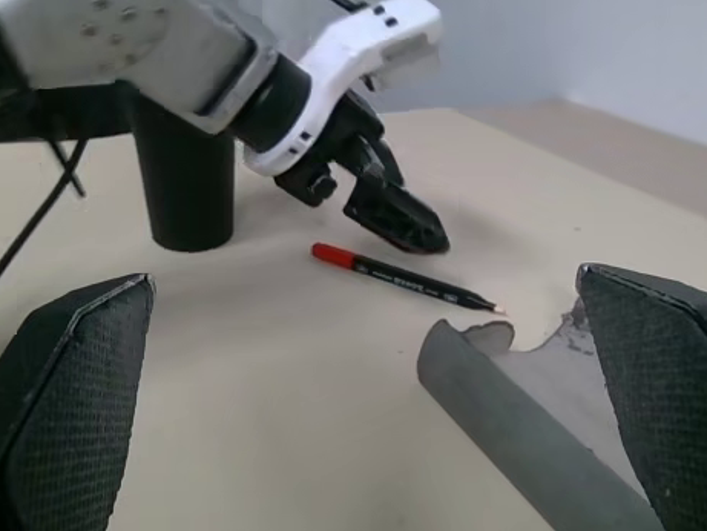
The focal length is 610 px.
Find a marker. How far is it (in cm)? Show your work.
Position in the image: (404, 277)
Opposite edges: (311, 248), (496, 308)
Size in pixels = √((496 - 311)² + (308 - 248)²) = 194 px
Real size ≈ 12.4 cm
Depth = focal length × real size / size in pixels = 610 × 12.4 / 194 = 39.0 cm
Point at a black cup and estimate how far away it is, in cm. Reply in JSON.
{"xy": [189, 184], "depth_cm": 38.8}
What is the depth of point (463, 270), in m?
0.391
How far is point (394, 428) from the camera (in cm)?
26.6
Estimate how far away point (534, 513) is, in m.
0.225
